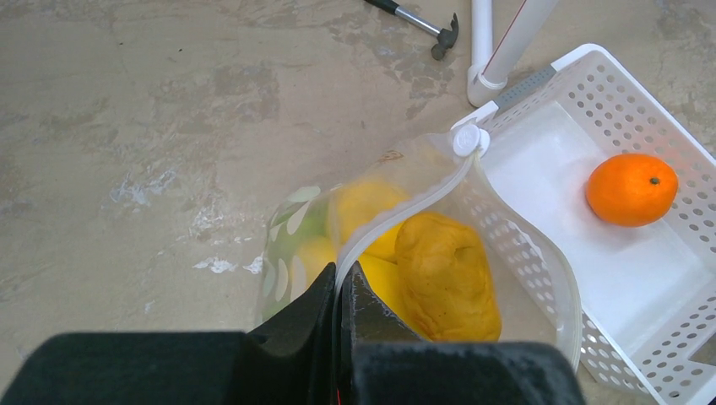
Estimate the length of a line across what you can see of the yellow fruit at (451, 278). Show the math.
Physical size: about 5.1 cm
Edges: (400, 289), (489, 270)
Size in the image = sqrt((489 - 400)^2 + (289 - 270)^2) = 91 px
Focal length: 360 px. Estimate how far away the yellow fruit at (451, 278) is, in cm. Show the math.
Distance from the camera = focal length * physical size / size in the image = 360 * 5.1 / 91 = 20.2 cm
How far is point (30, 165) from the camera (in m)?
0.375
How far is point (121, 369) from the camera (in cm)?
3.0
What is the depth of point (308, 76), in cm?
43.3
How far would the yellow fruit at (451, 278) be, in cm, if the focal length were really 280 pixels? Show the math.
Distance from the camera = focal length * physical size / size in the image = 280 * 5.1 / 91 = 15.7 cm
